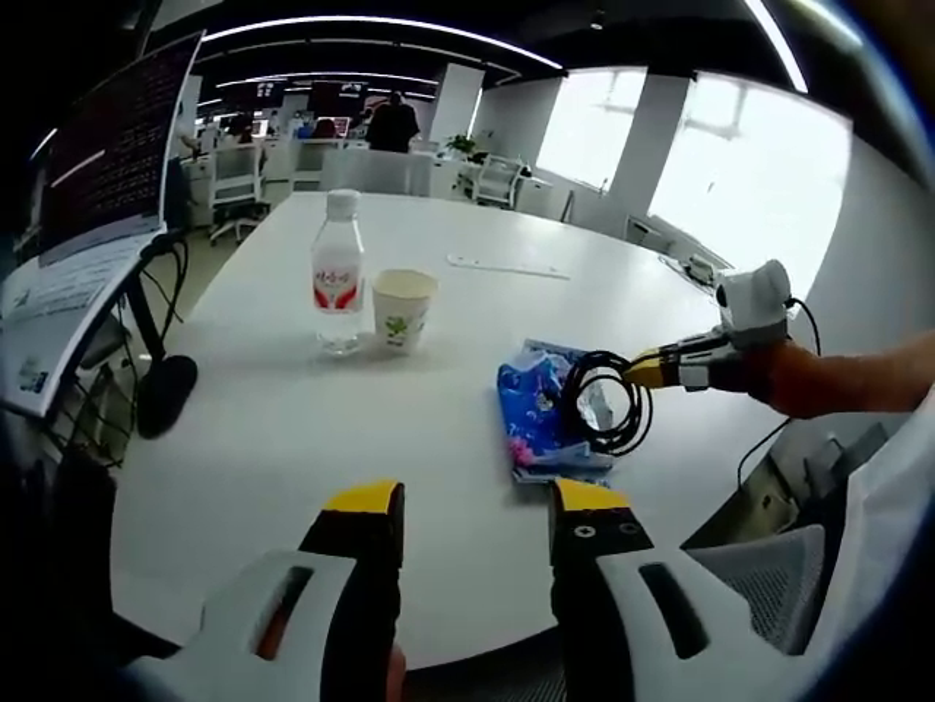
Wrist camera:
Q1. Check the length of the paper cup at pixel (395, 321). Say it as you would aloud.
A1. Nine centimetres

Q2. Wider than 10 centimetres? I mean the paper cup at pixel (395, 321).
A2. No

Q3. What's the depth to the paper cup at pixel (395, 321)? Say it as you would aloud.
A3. Thirty-one centimetres

